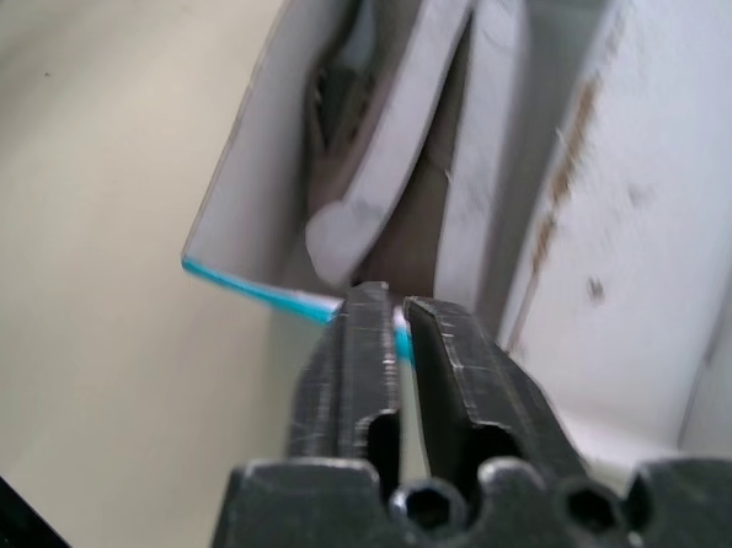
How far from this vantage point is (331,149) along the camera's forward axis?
7.91 inches

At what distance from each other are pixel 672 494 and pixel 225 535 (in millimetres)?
50

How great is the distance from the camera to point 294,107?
0.202 m

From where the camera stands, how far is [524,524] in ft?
0.171

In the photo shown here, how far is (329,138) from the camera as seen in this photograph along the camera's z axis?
20.7cm

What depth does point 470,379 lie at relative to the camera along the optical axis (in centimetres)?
6.8

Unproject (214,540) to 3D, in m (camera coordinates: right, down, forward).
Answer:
(-0.016, 0.029, 0.051)

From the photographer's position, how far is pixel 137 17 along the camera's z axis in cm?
31.9

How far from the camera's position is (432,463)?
0.075 metres

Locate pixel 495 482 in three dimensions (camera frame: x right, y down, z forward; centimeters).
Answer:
(1.5, 2.5, 5.7)

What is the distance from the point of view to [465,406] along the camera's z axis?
0.213 feet

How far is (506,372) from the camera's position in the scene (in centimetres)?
7.0

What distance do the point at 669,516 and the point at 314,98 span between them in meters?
0.195

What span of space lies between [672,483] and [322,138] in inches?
7.20

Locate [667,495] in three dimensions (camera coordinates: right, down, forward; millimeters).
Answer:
(34, 25, 54)
